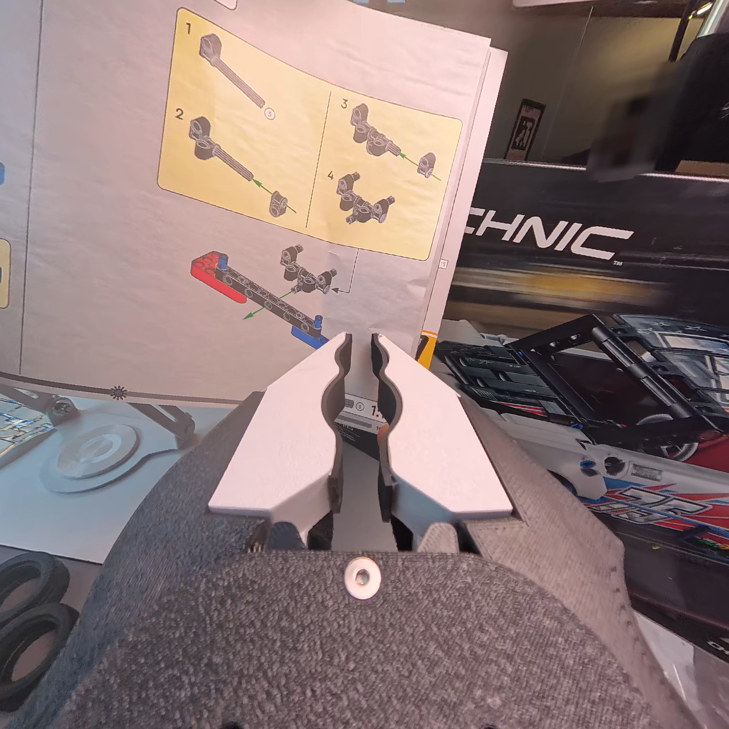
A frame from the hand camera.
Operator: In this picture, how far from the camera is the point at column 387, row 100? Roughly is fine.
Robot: 14 cm.
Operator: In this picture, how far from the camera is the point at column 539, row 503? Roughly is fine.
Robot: 7 cm.
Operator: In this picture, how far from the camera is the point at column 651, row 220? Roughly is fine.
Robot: 13 cm.
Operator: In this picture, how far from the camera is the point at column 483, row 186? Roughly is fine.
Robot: 16 cm.
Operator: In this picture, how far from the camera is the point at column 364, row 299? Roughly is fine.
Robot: 16 cm.
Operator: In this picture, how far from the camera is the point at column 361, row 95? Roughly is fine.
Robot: 14 cm.
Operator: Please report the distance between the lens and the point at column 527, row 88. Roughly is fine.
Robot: 251 cm.
